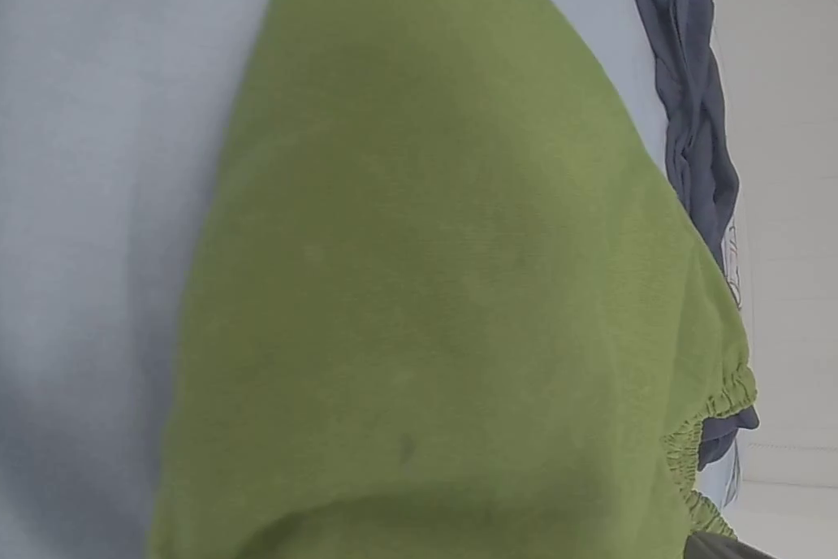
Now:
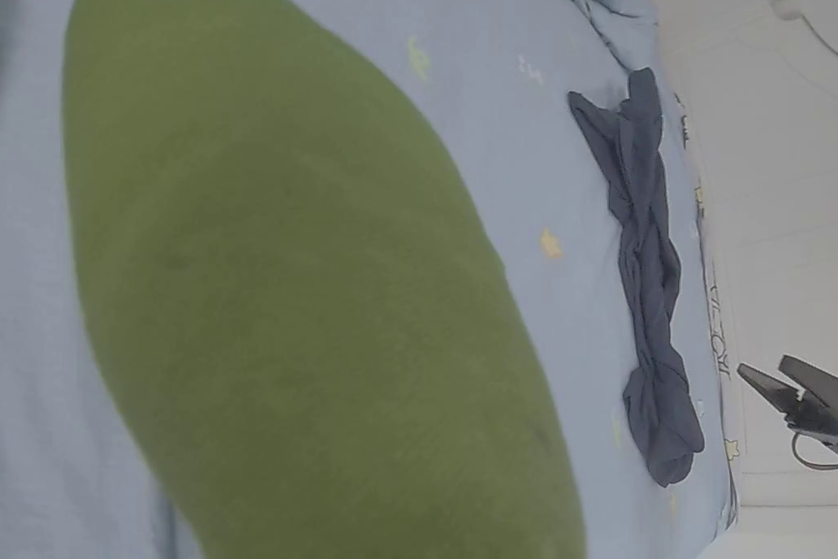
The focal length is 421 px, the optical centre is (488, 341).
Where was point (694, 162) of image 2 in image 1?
hidden
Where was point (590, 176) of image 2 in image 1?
[638, 38]
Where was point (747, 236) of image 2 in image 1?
[774, 174]
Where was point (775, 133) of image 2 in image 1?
[812, 65]
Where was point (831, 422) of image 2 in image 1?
out of view
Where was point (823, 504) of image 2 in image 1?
[835, 486]
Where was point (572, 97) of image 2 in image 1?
out of view
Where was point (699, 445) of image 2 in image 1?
[752, 418]
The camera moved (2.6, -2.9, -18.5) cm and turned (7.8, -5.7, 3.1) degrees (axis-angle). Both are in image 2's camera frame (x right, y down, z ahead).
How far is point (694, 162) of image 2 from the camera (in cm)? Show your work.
Match in image 1: hidden, so can't triangulate
Depth ≈ 102.4 cm
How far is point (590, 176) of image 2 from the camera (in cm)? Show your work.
Match in image 1: (638, 38)
Lens distortion: too large to triangulate
Depth ≈ 54.9 cm
